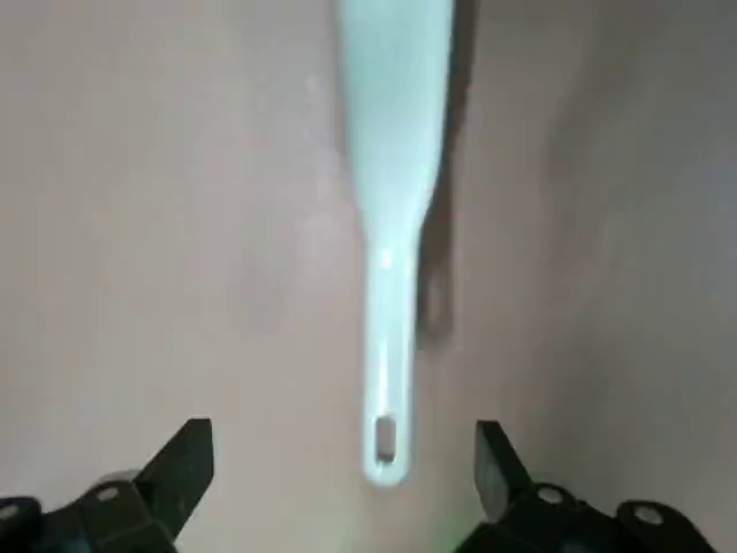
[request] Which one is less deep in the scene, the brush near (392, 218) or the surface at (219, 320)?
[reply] The brush near (392, 218) is closest.
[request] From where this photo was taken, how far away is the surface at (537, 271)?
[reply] 25cm from the camera.
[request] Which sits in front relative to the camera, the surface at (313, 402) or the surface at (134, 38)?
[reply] Closer: the surface at (134, 38)
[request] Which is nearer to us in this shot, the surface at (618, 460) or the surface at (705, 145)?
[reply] Looks like the surface at (705, 145).
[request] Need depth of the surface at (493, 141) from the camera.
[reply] About 22cm from the camera.
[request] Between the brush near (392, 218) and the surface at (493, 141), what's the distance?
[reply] About 7cm.
